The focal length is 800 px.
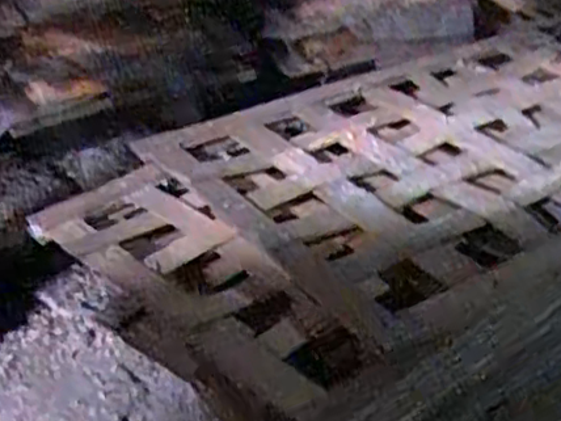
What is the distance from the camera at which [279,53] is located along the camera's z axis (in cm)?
109.5

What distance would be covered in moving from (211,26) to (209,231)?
0.464 metres

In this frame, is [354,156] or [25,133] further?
[25,133]

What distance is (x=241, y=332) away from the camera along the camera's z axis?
21.88 inches

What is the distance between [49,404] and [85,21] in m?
0.458

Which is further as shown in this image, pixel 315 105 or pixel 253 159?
pixel 315 105

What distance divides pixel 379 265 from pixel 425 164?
0.452 feet

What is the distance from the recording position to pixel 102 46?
102.0 centimetres

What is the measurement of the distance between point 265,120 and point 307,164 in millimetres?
91

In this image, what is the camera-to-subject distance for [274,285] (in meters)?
0.587

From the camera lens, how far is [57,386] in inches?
31.02

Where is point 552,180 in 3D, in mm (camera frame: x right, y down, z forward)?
(229, -25, 660)

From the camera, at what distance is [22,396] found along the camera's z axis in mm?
768

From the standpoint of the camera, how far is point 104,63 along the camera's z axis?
1042 millimetres

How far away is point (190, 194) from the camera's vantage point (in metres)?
0.677

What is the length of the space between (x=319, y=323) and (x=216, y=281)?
0.312ft

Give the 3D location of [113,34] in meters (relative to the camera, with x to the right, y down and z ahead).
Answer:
(-0.208, -0.220, 1.009)

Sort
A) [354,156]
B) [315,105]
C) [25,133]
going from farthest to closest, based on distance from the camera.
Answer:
[25,133], [315,105], [354,156]

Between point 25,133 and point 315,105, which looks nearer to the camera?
point 315,105

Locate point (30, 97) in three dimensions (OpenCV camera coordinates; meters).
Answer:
(-0.311, -0.141, 1.017)

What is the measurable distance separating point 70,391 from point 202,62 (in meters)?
0.482

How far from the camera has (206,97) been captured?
111.7 centimetres

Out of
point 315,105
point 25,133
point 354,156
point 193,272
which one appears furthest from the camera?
point 25,133
